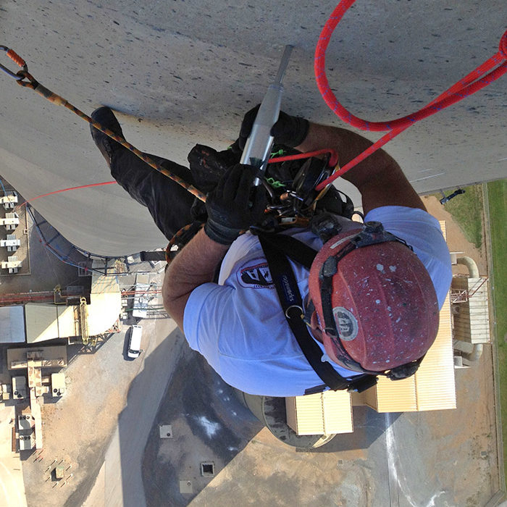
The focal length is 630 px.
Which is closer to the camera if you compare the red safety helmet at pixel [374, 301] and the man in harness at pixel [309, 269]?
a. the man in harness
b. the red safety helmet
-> b
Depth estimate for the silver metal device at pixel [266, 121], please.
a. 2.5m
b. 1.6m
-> b
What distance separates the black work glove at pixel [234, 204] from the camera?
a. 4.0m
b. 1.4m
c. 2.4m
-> b
